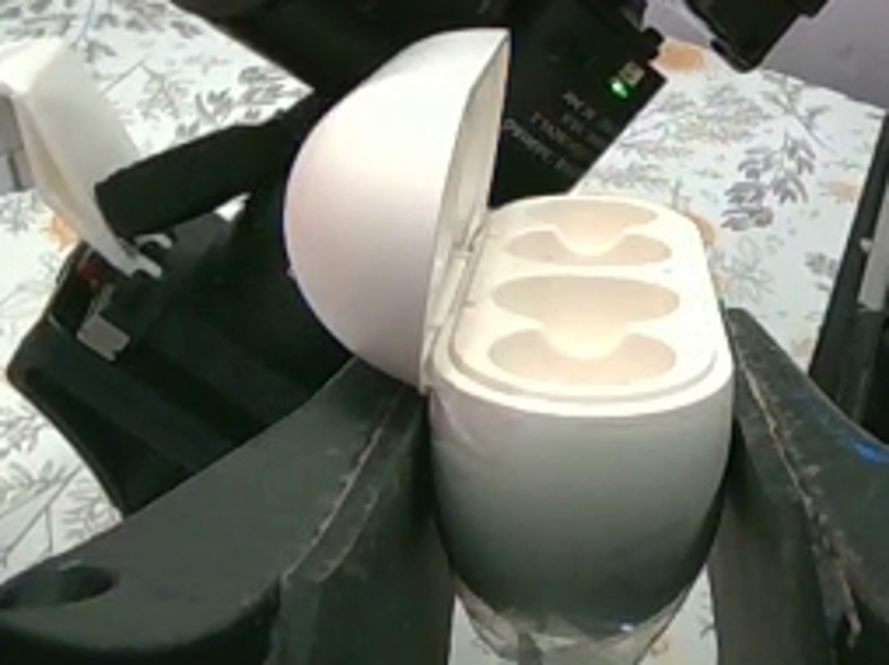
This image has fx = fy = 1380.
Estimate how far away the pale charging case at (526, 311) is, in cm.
11.7
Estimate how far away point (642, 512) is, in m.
0.101
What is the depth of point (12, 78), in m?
0.285
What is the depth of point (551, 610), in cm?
10.4
